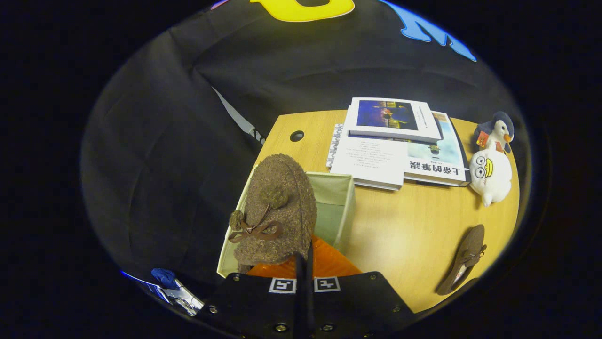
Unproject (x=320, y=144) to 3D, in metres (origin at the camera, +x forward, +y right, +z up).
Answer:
(0.486, 0.048, 0.101)

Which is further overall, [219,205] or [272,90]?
[219,205]

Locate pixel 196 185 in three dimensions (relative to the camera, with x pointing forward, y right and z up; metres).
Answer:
(0.560, -0.499, -0.075)

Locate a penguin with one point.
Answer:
(498, 129)

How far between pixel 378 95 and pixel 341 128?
22.5 cm

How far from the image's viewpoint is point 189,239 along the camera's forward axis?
1.640 ft

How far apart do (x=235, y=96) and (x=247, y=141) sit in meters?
0.32

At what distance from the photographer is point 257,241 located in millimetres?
102

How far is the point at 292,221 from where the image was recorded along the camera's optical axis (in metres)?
0.11

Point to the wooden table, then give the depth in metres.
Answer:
[404,235], 0.257 metres

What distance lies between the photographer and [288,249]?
3.80 inches

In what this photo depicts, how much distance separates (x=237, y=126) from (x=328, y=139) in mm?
527

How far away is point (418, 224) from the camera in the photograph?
0.26m

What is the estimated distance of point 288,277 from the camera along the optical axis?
7.2 centimetres

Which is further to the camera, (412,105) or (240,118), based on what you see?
(240,118)

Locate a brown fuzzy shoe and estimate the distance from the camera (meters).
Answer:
[277,212], 0.116 meters

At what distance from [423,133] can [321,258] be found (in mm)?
349

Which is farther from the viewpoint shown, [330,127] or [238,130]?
[238,130]

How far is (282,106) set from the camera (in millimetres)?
607

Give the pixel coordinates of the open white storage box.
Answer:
(345, 207)

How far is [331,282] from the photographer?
2.31 inches
